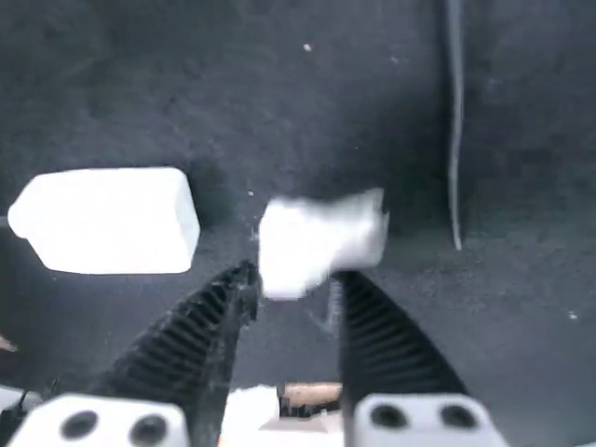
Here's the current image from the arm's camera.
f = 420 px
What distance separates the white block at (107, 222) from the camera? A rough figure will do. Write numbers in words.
Twelve centimetres.

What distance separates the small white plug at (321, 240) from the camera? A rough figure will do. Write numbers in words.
Thirteen centimetres.

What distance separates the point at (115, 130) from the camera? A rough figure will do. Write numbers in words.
Twelve centimetres.

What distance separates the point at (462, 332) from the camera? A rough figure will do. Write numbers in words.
Nineteen centimetres.

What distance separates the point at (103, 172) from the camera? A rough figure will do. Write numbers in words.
Thirteen centimetres.

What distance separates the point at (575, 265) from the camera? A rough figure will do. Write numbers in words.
Sixteen centimetres.

